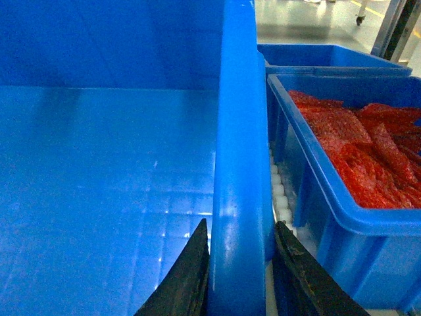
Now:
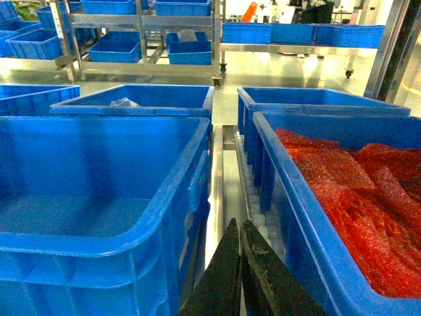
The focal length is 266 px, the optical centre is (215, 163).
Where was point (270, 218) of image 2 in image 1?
[282, 168]
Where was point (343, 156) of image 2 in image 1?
[347, 114]
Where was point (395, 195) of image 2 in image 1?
[386, 147]
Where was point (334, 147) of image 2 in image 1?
[339, 106]
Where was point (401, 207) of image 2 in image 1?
[390, 157]
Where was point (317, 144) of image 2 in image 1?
[324, 104]
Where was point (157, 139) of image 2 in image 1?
hidden
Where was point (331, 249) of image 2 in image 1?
[334, 184]
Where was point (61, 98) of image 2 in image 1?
hidden
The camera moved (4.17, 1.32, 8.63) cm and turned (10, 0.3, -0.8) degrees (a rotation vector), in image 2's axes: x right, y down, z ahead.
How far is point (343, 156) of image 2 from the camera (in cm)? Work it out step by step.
In image 1: (347, 114)
Lens distortion: small
Corrected for the turn = (347, 114) rotated by (-10, -0.3, 0.8) degrees = (344, 163)
Disparity in y = 163 − 156 = 7 px, too small to triangulate
Depth ≈ 46.9 cm
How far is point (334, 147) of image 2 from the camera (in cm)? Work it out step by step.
In image 1: (339, 106)
Lens distortion: small
Corrected for the turn = (339, 106) rotated by (-10, -0.3, 0.8) degrees = (335, 155)
Disparity in y = 155 − 147 = 8 px, too small to triangulate
Depth ≈ 53.3 cm
